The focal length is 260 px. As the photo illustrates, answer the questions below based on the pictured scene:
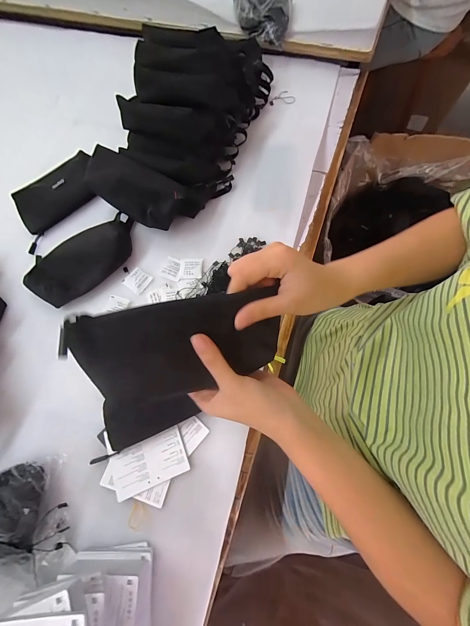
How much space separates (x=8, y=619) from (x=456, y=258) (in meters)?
0.571

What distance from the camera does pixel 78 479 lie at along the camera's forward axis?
35.2 cm

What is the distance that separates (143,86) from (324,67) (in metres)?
0.464

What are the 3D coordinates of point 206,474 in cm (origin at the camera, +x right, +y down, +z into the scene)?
(-3.8, 21.5, 35.0)

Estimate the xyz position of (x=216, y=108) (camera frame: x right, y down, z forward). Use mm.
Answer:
(-33, -367, 470)

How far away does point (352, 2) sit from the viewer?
849mm

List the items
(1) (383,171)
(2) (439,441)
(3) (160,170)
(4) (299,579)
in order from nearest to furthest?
(2) (439,441) → (3) (160,170) → (4) (299,579) → (1) (383,171)

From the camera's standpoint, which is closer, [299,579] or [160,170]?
[160,170]

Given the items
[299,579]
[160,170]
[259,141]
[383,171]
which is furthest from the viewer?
[383,171]

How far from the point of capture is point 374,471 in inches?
10.44

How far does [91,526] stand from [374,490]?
1.116 feet

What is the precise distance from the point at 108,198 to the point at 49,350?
274 millimetres

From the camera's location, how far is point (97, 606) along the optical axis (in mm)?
256

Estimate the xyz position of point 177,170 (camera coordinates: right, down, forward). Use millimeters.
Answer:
(-100, -246, 454)

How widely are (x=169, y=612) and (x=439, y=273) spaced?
0.506m

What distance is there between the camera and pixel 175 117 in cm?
44.3

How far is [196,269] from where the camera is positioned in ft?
1.490

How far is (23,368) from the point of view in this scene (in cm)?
41.1

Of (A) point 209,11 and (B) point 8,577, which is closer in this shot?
(B) point 8,577

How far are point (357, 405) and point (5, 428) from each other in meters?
0.469

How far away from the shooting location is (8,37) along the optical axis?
719mm

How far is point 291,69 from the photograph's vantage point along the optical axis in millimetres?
636

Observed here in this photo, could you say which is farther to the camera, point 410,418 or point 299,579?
point 299,579
